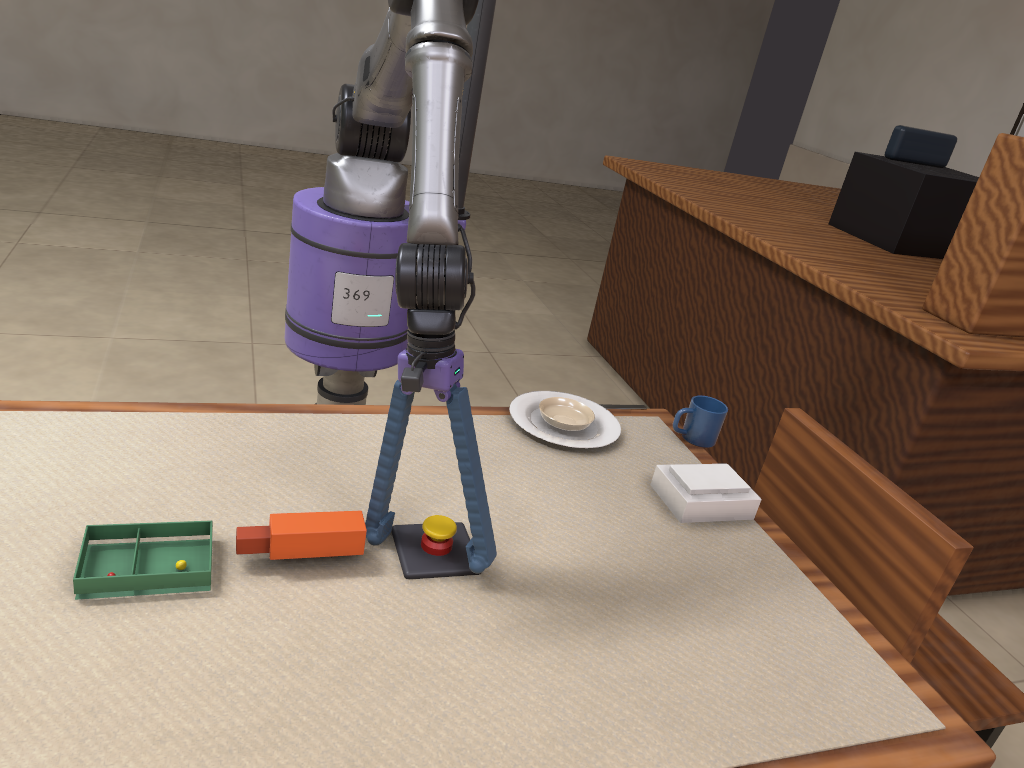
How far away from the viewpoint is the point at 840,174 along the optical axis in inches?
206.47

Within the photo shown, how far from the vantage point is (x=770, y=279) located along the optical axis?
9.108 feet

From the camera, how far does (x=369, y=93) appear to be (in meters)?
1.391

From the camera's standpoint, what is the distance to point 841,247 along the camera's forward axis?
9.337 ft

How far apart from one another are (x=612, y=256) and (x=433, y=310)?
3.012m

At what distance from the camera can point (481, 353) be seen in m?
3.762

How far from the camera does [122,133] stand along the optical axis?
21.165 ft

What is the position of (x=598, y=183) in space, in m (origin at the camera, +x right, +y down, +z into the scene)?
(0.904, -2.096, 8.125)

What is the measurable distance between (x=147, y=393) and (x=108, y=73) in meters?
4.742

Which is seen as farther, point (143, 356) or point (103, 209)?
point (103, 209)

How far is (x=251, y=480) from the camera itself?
4.153 ft

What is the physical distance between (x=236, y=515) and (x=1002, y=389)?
6.869 ft

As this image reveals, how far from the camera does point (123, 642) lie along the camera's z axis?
931 millimetres

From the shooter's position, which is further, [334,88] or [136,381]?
[334,88]

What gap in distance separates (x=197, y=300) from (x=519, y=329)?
1602 mm

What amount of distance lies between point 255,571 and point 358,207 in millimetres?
812

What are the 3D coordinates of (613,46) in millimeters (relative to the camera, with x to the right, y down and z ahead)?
(980, -3259, 7505)

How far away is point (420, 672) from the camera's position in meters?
0.974

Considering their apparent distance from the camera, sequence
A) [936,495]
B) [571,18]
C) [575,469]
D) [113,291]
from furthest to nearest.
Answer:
[571,18] → [113,291] → [936,495] → [575,469]

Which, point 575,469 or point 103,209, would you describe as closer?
point 575,469

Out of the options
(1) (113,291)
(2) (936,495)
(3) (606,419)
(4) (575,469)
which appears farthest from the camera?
(1) (113,291)

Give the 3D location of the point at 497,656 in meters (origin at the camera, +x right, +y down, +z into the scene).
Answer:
(-0.019, 0.358, 1.022)

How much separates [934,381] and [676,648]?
144.0 cm
